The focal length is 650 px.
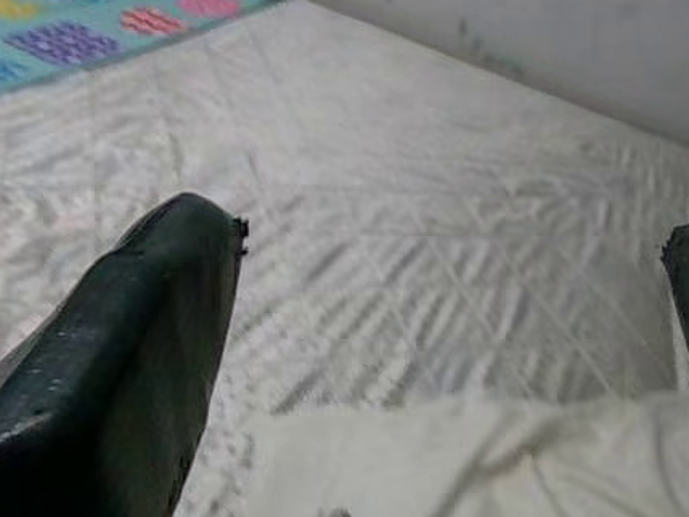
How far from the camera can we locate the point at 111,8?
1.17 metres

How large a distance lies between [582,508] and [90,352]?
36.1 cm

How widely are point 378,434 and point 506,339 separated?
290 millimetres

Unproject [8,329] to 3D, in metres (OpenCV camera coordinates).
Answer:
(-0.280, 0.058, 0.587)

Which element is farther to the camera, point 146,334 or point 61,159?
point 61,159

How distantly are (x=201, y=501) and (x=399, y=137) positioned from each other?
65.0 centimetres

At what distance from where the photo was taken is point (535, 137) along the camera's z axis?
1104 mm

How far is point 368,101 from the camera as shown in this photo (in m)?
1.08

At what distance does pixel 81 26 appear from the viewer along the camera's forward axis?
109.2 centimetres

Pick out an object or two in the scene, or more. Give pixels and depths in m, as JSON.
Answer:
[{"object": "pillow", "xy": [501, 508], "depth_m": 0.363}]

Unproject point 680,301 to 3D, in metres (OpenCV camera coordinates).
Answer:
(0.053, 0.007, 0.100)

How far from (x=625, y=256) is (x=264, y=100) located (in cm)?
58.0

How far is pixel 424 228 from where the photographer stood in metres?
0.82

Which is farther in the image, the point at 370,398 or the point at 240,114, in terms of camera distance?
the point at 240,114

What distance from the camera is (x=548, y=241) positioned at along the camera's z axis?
85.3cm

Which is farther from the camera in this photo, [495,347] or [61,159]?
[61,159]

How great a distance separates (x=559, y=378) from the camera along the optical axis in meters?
0.66

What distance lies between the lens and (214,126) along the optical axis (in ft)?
3.02
